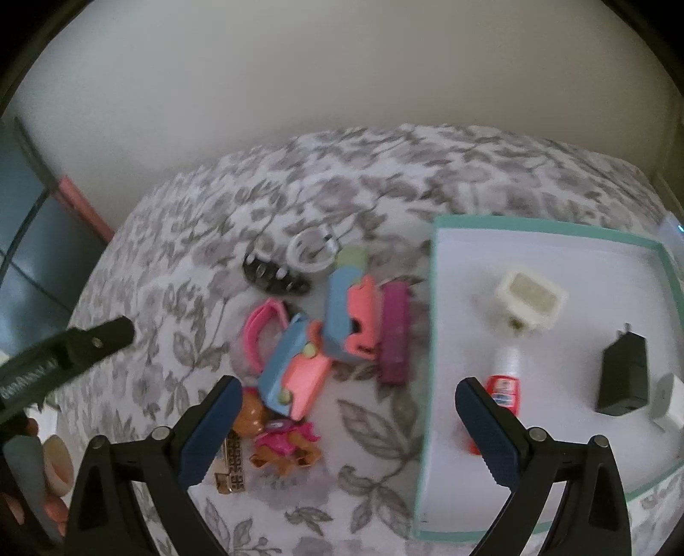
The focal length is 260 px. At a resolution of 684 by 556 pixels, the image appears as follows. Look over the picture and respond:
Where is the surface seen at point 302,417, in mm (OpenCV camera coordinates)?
(-31, 82, 172)

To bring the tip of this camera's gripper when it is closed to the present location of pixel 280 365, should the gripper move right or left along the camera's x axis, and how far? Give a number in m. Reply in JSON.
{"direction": "left", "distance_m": 0.045}

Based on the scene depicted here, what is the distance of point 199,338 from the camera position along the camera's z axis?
0.24m

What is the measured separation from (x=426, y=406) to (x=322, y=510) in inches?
4.15

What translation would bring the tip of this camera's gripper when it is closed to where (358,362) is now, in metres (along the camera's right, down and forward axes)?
(0.007, 0.006, 0.049)

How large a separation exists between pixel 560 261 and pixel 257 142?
1.880 feet

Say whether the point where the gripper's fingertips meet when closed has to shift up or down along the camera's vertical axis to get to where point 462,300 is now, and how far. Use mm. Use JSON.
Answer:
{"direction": "up", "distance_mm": 37}

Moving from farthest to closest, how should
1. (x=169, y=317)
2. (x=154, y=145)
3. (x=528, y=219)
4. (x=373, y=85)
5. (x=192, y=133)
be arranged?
(x=154, y=145) → (x=192, y=133) → (x=373, y=85) → (x=169, y=317) → (x=528, y=219)

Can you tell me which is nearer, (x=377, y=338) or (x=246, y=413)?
(x=246, y=413)

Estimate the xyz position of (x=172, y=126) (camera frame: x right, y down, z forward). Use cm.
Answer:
(-44.7, -44.7, 44.9)

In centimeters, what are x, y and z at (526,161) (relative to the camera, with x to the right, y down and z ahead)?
(23.7, -18.5, 25.0)

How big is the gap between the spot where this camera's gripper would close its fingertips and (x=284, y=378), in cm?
5.8

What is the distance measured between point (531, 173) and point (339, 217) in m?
0.25

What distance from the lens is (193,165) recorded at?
0.55m

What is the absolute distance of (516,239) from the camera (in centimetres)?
19.3

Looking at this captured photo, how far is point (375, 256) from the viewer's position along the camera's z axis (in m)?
0.23

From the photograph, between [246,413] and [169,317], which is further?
[169,317]

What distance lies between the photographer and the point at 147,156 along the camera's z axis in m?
0.54

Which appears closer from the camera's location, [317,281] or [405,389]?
[405,389]

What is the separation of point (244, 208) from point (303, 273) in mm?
193

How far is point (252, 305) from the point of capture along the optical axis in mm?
244

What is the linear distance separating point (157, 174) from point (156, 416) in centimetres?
75.6

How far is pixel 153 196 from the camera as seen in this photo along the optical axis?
553 mm

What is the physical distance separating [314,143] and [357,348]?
0.37 metres

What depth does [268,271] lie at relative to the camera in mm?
220

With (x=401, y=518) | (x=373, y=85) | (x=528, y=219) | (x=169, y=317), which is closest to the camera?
(x=401, y=518)

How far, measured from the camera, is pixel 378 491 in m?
0.14
